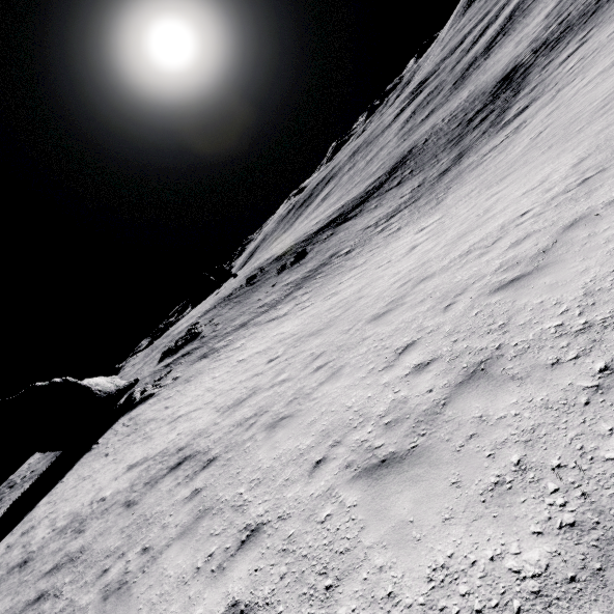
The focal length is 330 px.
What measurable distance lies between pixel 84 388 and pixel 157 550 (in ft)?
70.8

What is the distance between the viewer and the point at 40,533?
44.0 ft

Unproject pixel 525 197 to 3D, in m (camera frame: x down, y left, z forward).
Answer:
(-3.37, -6.71, 10.01)

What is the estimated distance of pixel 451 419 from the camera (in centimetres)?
419

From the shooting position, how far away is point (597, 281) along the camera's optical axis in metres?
4.48

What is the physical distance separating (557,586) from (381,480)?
6.75ft

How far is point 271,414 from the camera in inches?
346

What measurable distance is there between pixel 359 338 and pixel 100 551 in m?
8.42

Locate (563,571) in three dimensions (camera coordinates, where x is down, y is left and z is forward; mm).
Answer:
(1808, -1754, 2288)

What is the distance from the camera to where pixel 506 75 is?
109 ft

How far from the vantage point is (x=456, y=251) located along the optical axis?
10215 mm

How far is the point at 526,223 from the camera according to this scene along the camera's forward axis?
26.5ft

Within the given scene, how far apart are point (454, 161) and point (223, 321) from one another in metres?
26.0

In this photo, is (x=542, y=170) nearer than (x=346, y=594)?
No

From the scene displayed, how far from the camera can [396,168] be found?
41909mm

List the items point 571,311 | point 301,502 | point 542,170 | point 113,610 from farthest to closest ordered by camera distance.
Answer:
1. point 542,170
2. point 113,610
3. point 301,502
4. point 571,311

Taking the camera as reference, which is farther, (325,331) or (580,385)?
(325,331)

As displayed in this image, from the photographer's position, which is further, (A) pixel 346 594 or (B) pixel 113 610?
(B) pixel 113 610

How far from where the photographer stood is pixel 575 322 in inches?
163

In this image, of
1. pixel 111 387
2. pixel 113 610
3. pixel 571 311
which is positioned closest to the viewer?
pixel 571 311

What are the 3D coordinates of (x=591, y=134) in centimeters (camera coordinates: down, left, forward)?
(-565, -930, 1056)

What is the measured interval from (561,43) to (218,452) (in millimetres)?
39355

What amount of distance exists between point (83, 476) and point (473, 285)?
19824 mm
